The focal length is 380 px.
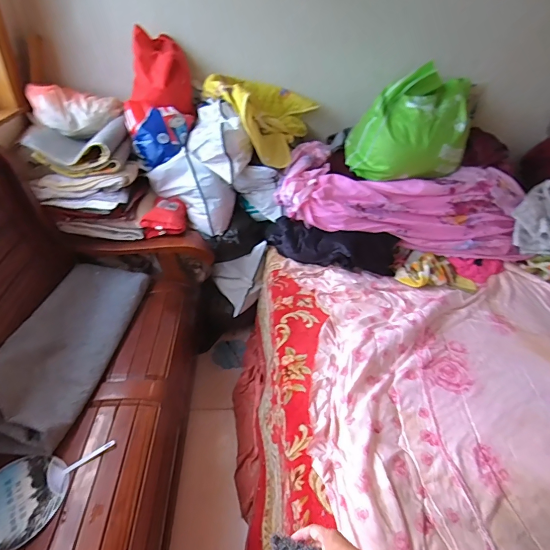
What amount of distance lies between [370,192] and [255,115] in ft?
1.69

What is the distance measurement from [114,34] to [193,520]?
1.80 m

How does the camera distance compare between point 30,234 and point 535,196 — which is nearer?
point 30,234

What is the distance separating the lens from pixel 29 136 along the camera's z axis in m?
1.39

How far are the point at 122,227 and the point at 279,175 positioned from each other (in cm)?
62.4

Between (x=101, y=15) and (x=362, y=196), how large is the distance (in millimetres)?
1236

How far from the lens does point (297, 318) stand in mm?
1278

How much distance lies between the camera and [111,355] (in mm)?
1192

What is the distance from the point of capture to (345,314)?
4.123 feet

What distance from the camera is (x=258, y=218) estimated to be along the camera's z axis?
1.59 metres

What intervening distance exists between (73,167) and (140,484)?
3.536 ft

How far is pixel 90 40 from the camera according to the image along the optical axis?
1.52m

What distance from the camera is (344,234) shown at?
140.2 cm

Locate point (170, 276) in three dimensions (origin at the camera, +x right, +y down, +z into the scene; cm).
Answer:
(-39.8, 0.7, 145.2)

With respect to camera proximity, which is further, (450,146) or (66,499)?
(450,146)

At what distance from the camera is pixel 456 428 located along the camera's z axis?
97.2cm

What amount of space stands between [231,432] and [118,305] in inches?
24.32

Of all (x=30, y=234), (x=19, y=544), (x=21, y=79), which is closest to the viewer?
(x=19, y=544)

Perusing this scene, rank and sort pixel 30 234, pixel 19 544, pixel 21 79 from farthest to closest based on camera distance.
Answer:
pixel 21 79 > pixel 30 234 > pixel 19 544

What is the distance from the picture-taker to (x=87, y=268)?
1.40m

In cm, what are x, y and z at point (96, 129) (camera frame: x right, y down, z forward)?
(-67.8, -55.2, 144.2)

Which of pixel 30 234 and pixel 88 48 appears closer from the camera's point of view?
pixel 30 234

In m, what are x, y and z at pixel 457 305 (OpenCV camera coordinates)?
(0.642, 0.106, 1.339)
